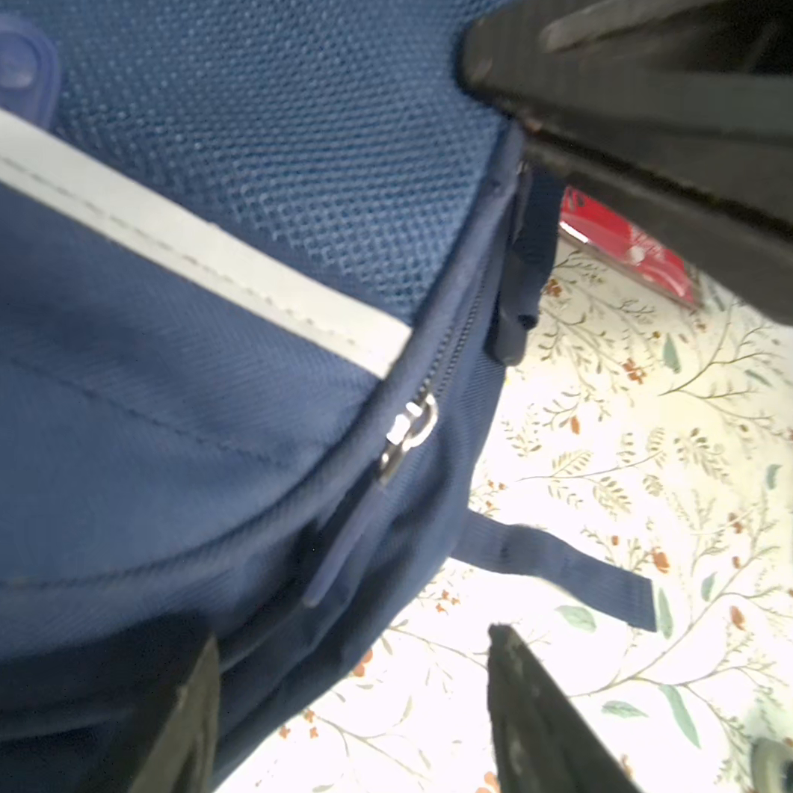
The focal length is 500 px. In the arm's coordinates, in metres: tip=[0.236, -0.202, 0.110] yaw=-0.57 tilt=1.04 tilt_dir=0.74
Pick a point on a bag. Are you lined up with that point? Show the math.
Bag: pixel (28, 376)
Where the gripper would land, going straight down: (230, 668)
Gap right in the image ≈ -0.060 m
Gap up in the image ≈ 0.034 m
Image right, in the arm's axes = (cos(yaw), sin(yaw)) = (cos(-0.57), sin(-0.57)) = (0.842, -0.540)
Image up, in the arm's axes = (-sin(yaw), cos(yaw)) = (0.540, 0.842)
Move = gap right × image right + gap up × image up = -0.060 × (0.842, -0.540) + 0.034 × (0.540, 0.842) = (-0.032, 0.061) m
Goal = tip + move = (0.236, -0.202) + (-0.032, 0.061) = (0.204, -0.141) m
Length of the move = √((-0.032)² + 0.061²) = 0.069 m
Lined up (within 0.02 m)? 0.069 ≥ 0.02, so no
